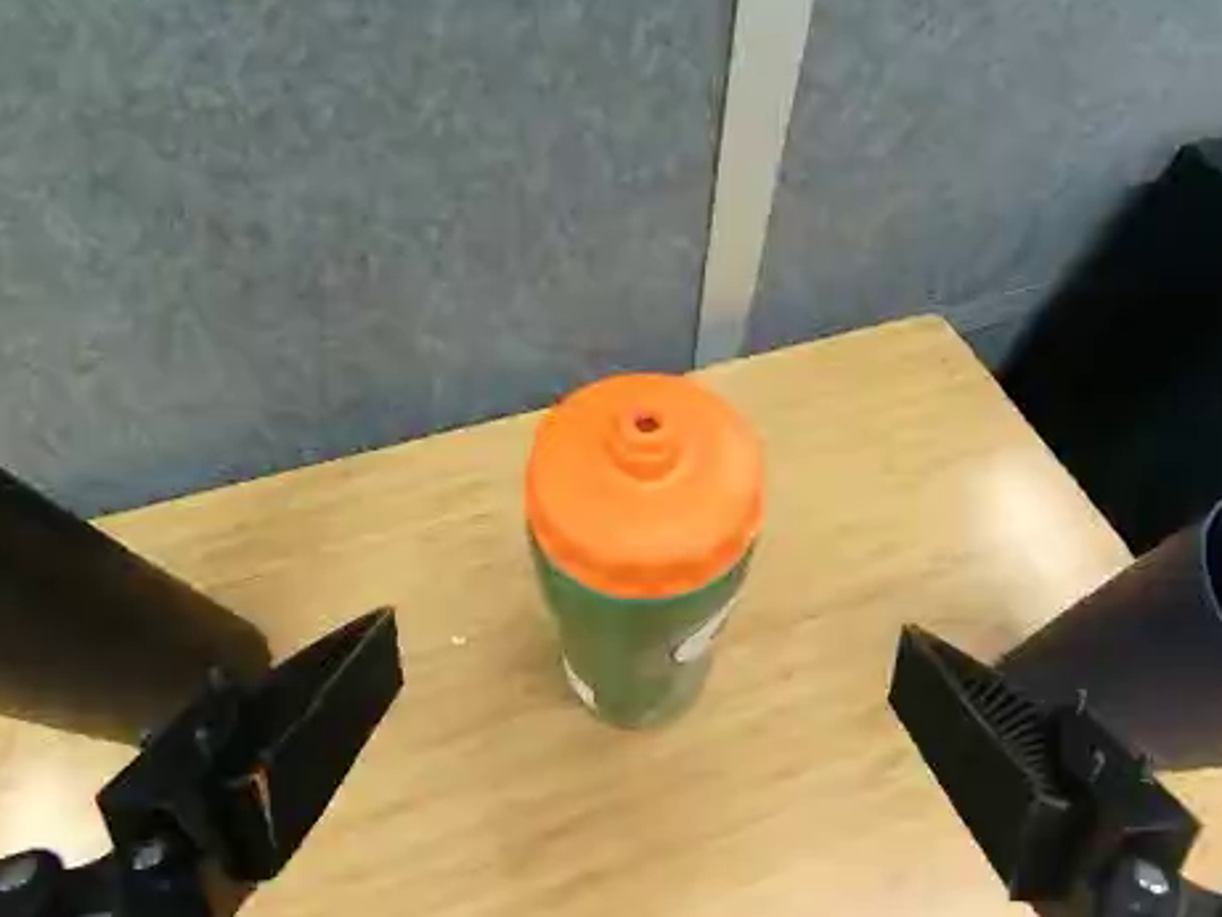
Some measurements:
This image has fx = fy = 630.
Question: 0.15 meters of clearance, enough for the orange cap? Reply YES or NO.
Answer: YES.

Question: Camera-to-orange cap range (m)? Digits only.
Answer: 0.165

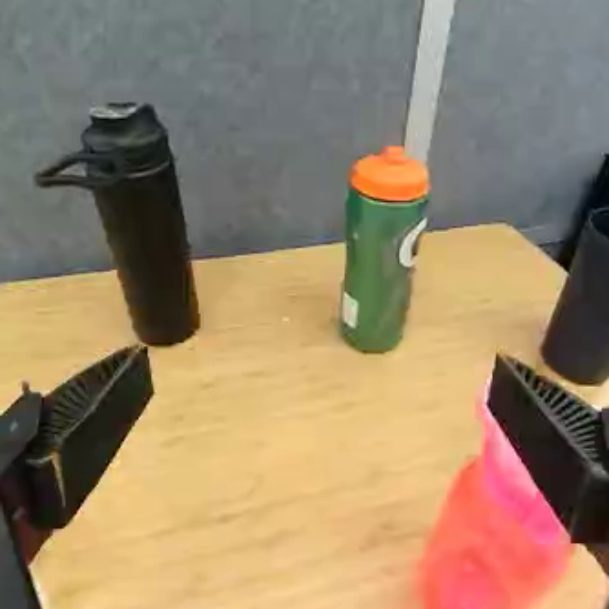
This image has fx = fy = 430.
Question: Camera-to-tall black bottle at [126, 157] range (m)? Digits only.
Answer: 0.352

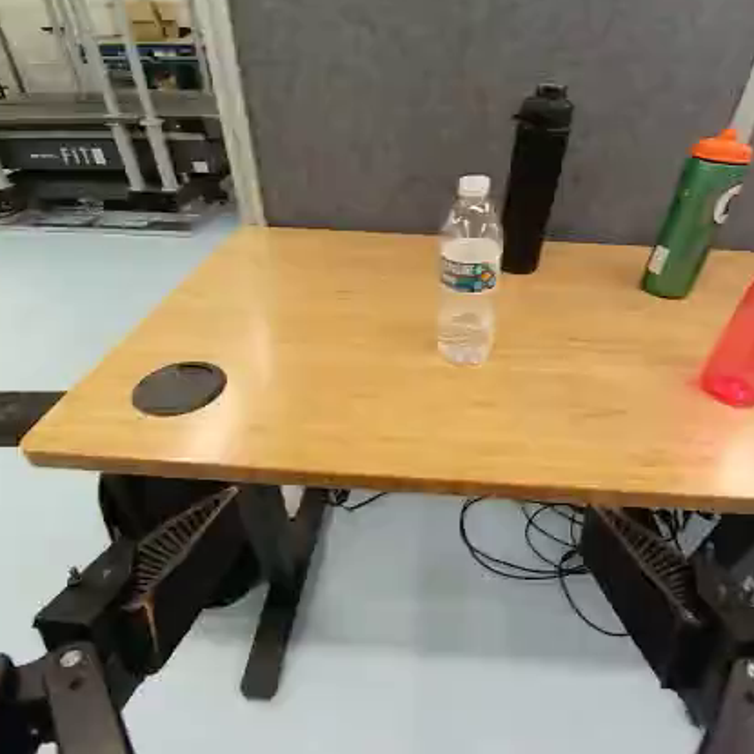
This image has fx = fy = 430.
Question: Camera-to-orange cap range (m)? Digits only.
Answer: 0.533

